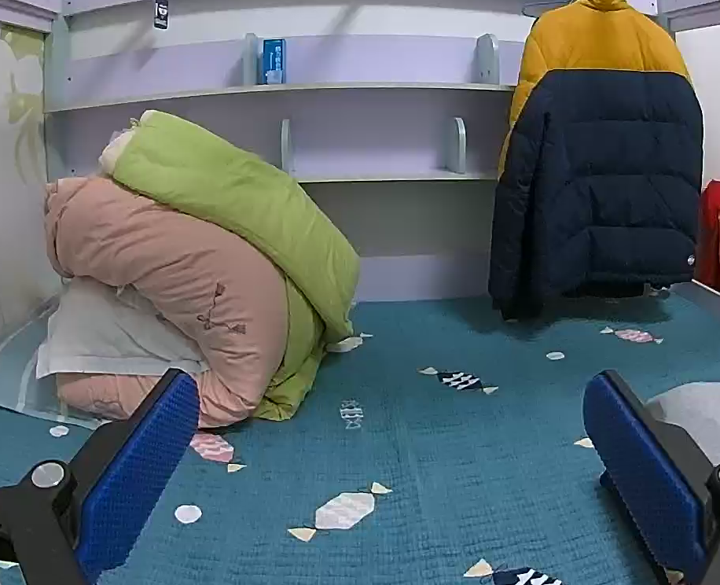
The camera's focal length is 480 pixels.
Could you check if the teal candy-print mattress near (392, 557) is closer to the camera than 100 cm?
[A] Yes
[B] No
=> [A]
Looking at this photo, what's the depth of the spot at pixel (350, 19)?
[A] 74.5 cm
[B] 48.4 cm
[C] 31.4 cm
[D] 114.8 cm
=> [D]
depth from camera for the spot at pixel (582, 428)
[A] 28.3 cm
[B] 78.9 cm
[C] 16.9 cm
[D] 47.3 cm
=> [B]
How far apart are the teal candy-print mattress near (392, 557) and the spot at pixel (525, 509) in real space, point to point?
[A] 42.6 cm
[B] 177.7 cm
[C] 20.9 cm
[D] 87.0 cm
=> [C]
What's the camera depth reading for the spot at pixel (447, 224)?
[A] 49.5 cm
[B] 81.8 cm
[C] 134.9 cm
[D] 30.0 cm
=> [C]
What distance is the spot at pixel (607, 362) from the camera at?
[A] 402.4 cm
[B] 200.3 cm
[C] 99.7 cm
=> [C]
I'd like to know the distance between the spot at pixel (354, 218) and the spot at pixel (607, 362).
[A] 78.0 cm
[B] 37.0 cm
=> [A]
